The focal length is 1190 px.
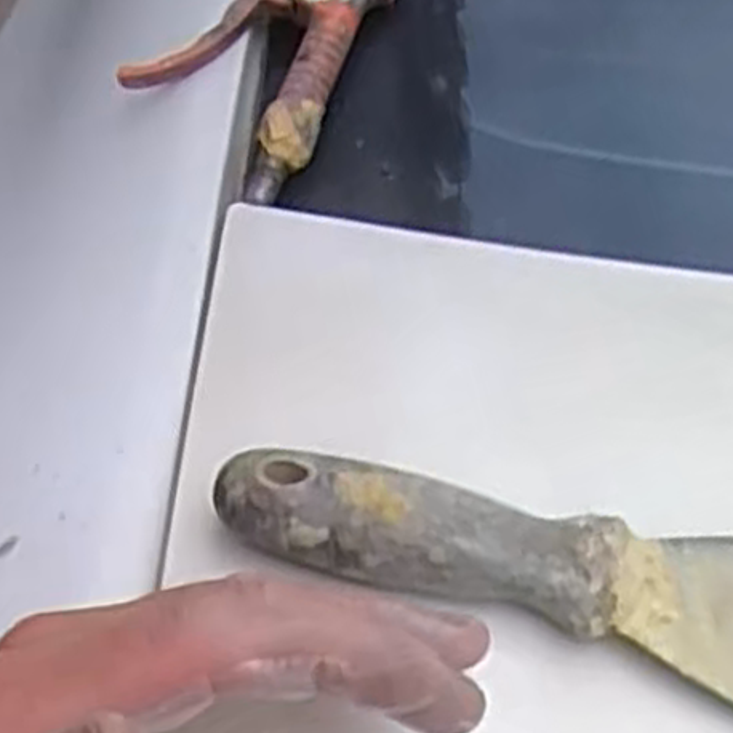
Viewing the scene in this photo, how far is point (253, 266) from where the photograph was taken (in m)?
0.45

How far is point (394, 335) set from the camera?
17.25 inches

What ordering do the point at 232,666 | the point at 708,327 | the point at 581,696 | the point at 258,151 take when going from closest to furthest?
the point at 232,666
the point at 581,696
the point at 708,327
the point at 258,151

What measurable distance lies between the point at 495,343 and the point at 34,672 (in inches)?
9.28

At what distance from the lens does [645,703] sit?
29.8cm

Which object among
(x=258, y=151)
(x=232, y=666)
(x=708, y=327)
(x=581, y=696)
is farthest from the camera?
(x=258, y=151)

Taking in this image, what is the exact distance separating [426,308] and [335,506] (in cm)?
13.4

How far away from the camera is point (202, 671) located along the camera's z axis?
0.743 feet

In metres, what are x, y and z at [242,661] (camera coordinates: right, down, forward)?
(-0.023, 0.055, 0.226)

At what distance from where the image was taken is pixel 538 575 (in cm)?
31.2

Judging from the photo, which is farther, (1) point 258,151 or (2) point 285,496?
(1) point 258,151

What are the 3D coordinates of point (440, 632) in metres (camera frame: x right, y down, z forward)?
(0.016, 0.058, 0.270)

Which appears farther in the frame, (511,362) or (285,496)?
(511,362)

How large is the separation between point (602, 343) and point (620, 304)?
0.01 m

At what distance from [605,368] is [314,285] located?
108mm

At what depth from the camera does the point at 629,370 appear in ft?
1.40

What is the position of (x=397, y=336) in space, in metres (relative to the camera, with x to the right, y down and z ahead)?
(0.011, -0.011, 0.438)

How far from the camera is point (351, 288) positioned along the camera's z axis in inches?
17.36

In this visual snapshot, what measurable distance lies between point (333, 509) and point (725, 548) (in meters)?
0.10

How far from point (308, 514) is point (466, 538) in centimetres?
4.2

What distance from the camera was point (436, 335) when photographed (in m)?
0.44

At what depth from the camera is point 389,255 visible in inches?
17.44

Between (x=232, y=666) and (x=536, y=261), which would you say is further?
(x=536, y=261)
